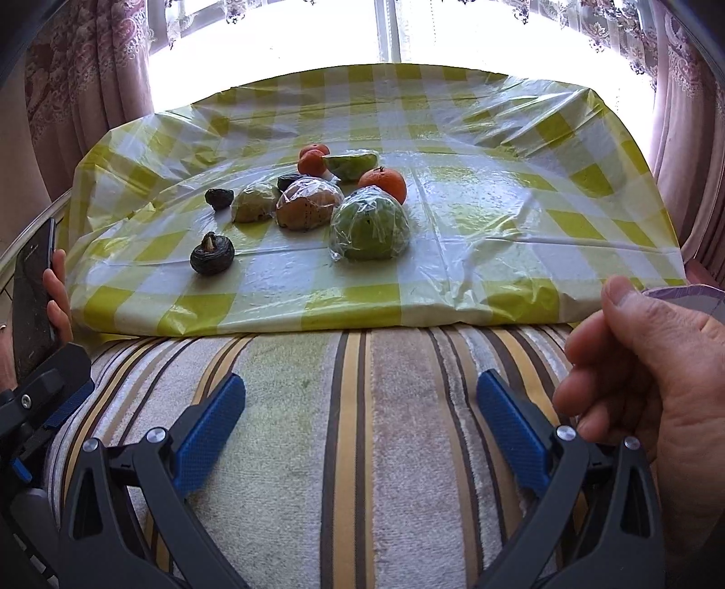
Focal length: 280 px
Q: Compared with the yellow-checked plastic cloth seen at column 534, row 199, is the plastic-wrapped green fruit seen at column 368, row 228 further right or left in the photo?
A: left
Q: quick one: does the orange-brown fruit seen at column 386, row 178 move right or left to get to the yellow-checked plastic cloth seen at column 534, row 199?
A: right
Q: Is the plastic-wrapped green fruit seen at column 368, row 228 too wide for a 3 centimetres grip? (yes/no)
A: yes
